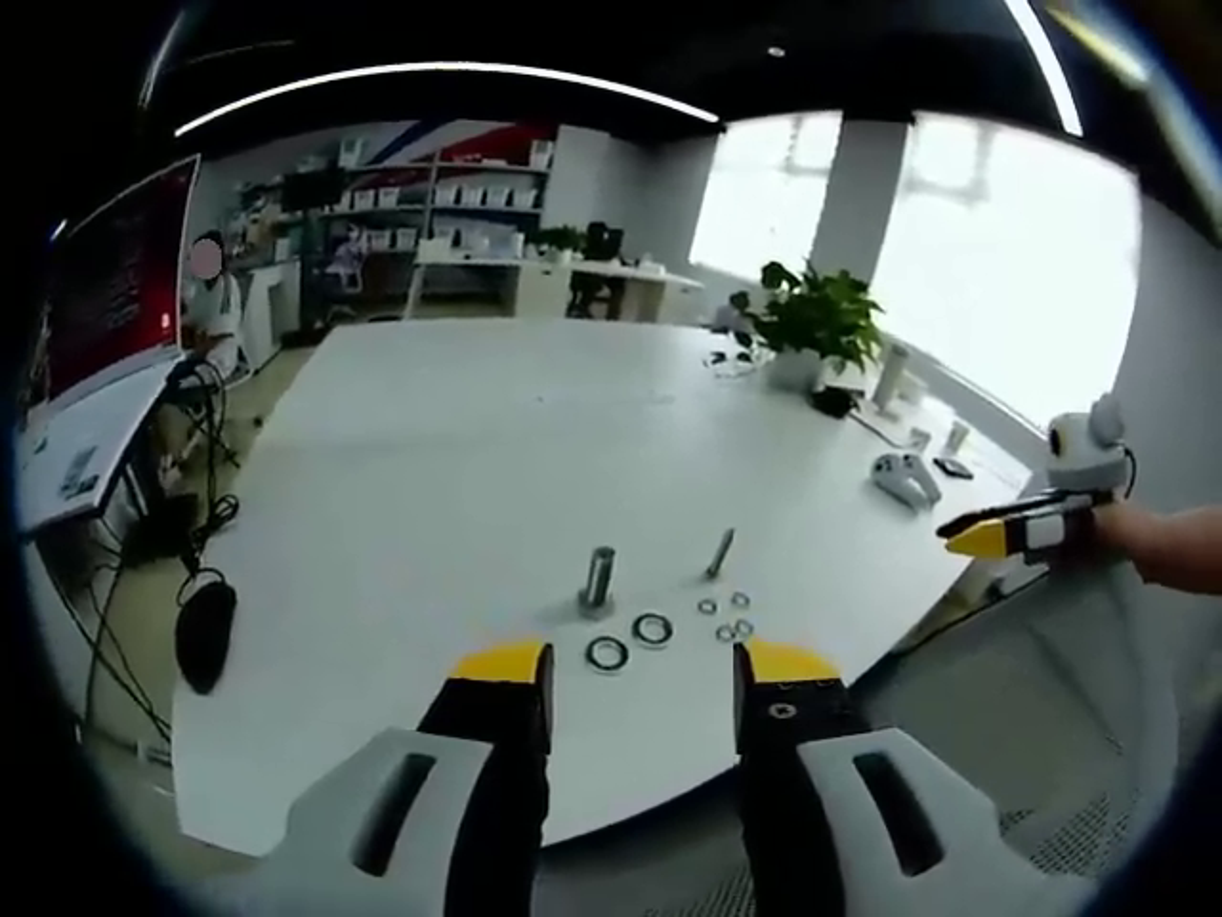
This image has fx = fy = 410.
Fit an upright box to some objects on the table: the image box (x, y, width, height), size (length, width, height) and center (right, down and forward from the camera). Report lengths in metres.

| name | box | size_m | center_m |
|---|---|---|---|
| large metal bolt | [579, 546, 36, 63] | [0.021, 0.017, 0.067] | [-0.012, 0.104, 0.321] |

